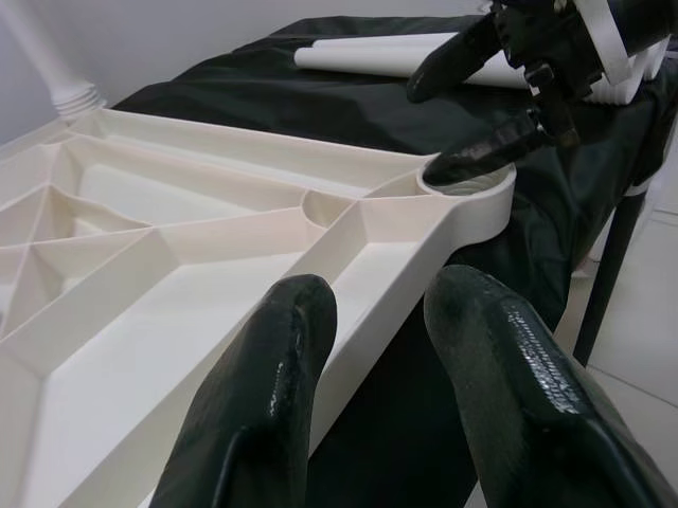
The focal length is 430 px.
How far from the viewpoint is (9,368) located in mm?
220

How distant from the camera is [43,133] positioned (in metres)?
0.473

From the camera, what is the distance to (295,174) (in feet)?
1.107

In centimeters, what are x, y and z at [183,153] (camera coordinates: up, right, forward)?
(9.7, -15.4, 41.7)

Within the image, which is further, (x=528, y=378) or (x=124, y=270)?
(x=124, y=270)

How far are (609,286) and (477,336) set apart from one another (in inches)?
29.04

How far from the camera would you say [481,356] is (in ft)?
0.241

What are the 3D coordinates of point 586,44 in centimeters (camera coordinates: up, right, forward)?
(9.6, 11.2, 19.6)

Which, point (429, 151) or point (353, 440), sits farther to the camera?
point (429, 151)

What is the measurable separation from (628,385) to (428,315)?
37.92 inches

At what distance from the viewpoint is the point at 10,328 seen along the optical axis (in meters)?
0.238

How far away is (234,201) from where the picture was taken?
1.080 ft

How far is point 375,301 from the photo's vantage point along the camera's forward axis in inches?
7.36

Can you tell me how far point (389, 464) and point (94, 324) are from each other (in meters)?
0.190

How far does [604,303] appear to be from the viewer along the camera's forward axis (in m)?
0.723

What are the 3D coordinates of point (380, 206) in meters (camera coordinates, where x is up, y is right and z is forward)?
(0.027, 0.022, 0.249)

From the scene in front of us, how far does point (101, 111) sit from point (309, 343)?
1.729ft

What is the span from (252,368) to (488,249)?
200 mm

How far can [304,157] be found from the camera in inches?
12.83

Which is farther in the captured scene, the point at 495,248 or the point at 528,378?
the point at 495,248

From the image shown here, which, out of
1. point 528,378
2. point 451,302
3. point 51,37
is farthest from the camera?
point 51,37

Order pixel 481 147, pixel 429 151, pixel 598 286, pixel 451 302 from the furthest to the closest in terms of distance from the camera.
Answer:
pixel 598 286
pixel 429 151
pixel 481 147
pixel 451 302

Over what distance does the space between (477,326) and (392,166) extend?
0.707 feet
